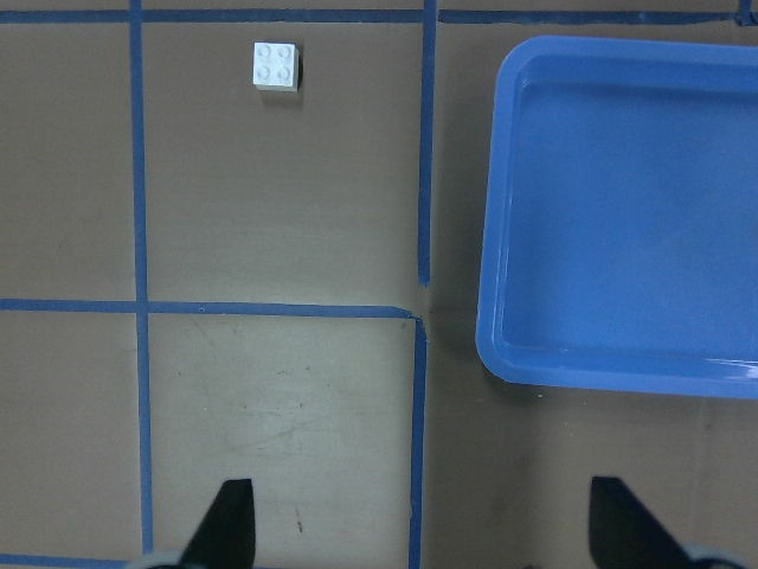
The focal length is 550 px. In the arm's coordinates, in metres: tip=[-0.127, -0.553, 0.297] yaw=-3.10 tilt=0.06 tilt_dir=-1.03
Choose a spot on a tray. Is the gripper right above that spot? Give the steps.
Tray: pixel (628, 213)
Spot straight below the gripper: (410, 331)
Gap right in the picture ≈ 0.181 m
Gap up in the picture ≈ 0.095 m
Picture right, in the arm's axes = (cos(yaw), sin(yaw)) = (cos(-3.10), sin(-3.10)) = (-0.999, -0.042)
Picture up, in the arm's axes = (-sin(yaw), cos(yaw)) = (0.042, -0.999)
Move = gap right × picture right + gap up × picture up = 0.181 × (-0.999, -0.042) + 0.095 × (0.042, -0.999) = (-0.177, -0.103) m
Goal = tip + move = (-0.127, -0.553) + (-0.177, -0.103) = (-0.304, -0.656) m
Distance to move = √((-0.177)² + (-0.103)²) = 0.205 m
Lined up (within 0.02 m)? 0.205 ≥ 0.02, so no
